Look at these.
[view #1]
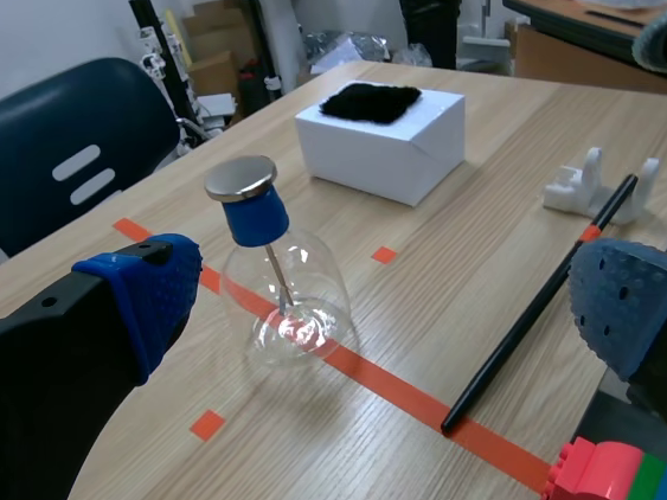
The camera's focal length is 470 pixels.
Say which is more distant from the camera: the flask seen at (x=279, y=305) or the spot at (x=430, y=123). spot at (x=430, y=123)
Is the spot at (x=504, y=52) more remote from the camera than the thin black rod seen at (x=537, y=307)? yes
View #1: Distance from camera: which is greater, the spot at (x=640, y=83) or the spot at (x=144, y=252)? spot at (x=640, y=83)
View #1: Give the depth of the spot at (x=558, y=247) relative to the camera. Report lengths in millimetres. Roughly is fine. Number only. 414
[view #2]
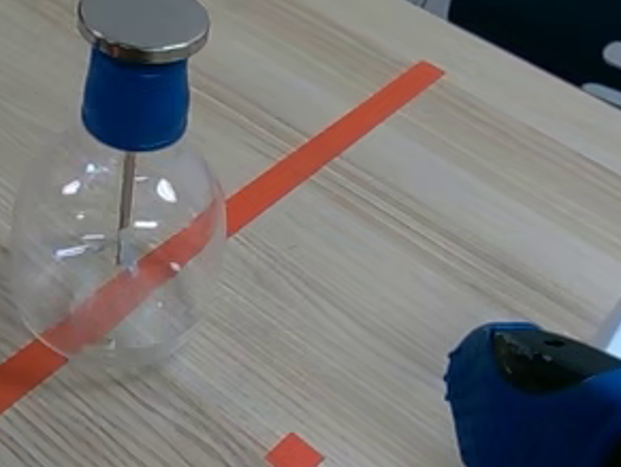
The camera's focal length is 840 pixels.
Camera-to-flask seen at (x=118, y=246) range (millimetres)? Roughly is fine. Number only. 319
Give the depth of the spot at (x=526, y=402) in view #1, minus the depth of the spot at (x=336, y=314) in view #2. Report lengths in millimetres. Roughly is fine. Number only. -118
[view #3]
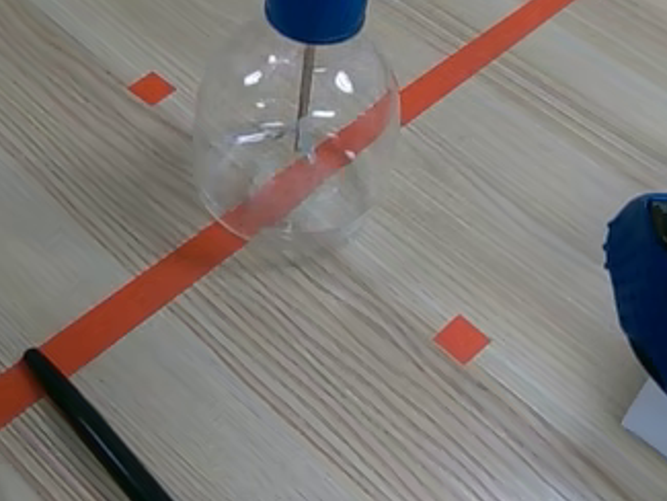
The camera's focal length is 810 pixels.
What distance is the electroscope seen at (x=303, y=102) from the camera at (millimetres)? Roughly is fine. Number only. 321
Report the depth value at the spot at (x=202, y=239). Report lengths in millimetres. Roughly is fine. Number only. 385
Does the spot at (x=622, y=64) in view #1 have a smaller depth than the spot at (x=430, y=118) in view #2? no
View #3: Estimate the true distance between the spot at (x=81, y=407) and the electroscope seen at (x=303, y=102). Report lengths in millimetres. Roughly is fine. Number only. 148
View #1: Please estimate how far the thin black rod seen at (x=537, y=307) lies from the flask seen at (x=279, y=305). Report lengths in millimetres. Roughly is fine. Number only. 192
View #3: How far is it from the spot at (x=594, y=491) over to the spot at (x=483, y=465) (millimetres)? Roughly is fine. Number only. 47
